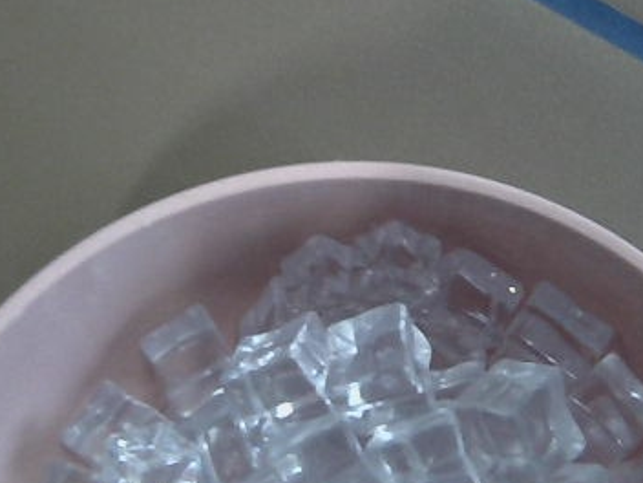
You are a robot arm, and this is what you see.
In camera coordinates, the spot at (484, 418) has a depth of 20.9 centimetres.
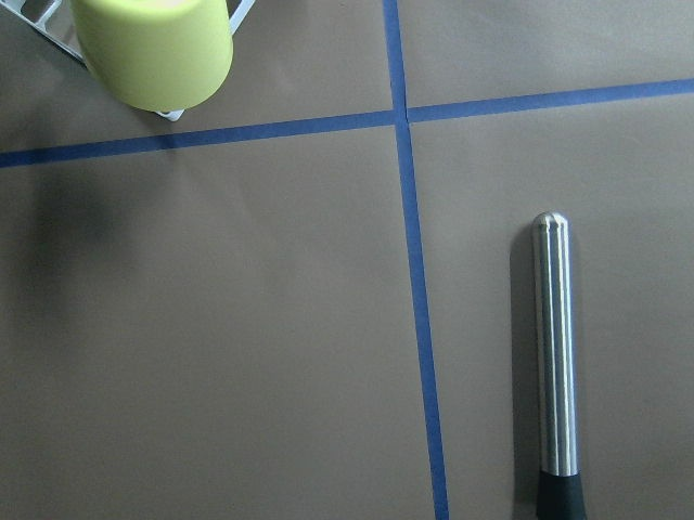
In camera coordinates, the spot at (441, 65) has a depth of 34.3 centimetres.
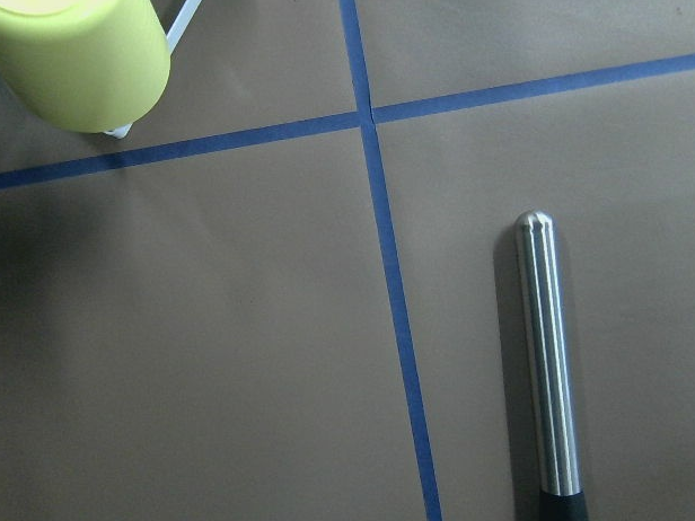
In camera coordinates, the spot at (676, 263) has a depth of 33.6 centimetres.
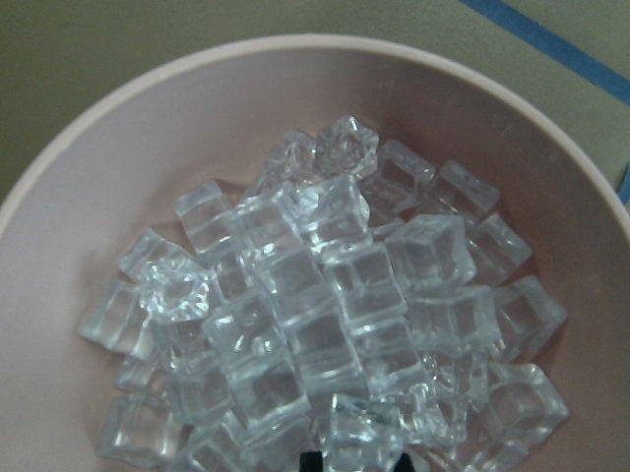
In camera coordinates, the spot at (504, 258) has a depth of 16.6 centimetres.
